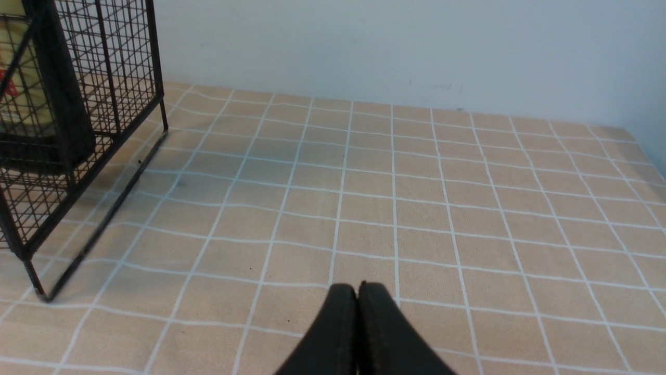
Input: What's the depth of the point at [156, 227] in this frame? Round it.
Output: 0.37 meters
Input: Find how much deeper the point at [433, 128] is than the point at [499, 313] in this image. Round it.
Output: 0.22 meters
Input: What's the depth of the point at [321, 251] in this frame? Round it.
Output: 0.37 meters
Input: Pick the farther one: the point at [607, 337] or the point at [512, 45].
Output: The point at [512, 45]
Input: what is distance between the point at [88, 258] and the point at [512, 45]
Round it.
Output: 0.48 meters
Input: the camera and the point at [88, 258] more than 0.2 meters apart? True or false?
Output: True
